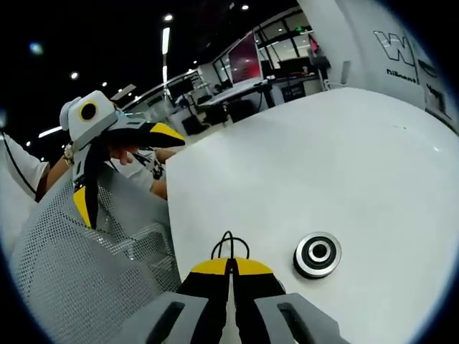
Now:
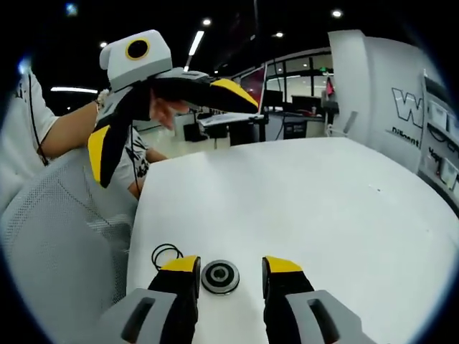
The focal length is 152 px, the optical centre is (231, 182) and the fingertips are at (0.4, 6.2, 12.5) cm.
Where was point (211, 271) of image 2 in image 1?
[308, 249]
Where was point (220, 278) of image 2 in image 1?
[320, 257]
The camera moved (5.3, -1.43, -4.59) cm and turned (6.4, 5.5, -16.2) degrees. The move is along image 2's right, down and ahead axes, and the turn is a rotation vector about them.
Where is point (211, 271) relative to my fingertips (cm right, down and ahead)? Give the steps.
Match in image 1: (308, 249)
Lens distortion: too large to triangulate
Depth ≈ 14.5 cm
Right of the camera ≈ -2.2 cm
Down from the camera ≈ 9.9 cm
From the fingertips = (right, down, depth) − fingertips = (-2.2, 9.9, 14.5) − (0.4, 6.2, 12.5) = (-2.6, 3.7, 2.0) cm
Between the fingers? no
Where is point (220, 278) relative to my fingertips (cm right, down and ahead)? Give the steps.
Match in image 1: (320, 257)
Lens distortion: too large to triangulate
Depth ≈ 13.9 cm
Right of the camera ≈ -1.2 cm
Down from the camera ≈ 10.3 cm
From the fingertips = (right, down, depth) − fingertips = (-1.2, 10.3, 13.9) − (0.4, 6.2, 12.5) = (-1.6, 4.1, 1.4) cm
Between the fingers? no
